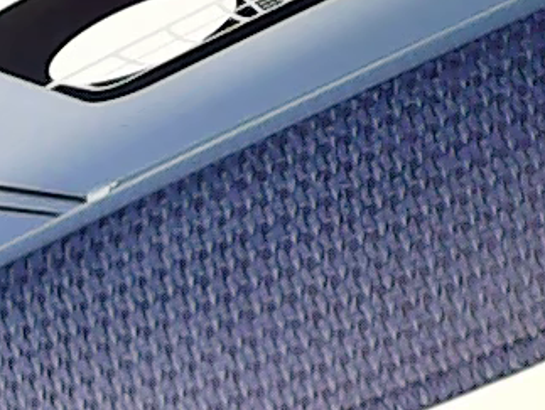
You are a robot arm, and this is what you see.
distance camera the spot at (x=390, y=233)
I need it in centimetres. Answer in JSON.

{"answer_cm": 24.5}

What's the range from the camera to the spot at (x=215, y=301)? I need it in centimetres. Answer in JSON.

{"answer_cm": 25.3}

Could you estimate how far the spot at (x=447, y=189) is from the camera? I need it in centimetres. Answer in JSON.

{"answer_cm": 24.2}

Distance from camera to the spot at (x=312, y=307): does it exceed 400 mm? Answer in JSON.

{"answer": false}

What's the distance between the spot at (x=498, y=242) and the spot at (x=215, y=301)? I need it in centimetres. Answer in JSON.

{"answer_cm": 6.5}

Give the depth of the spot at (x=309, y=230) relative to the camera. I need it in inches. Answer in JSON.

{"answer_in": 9.8}

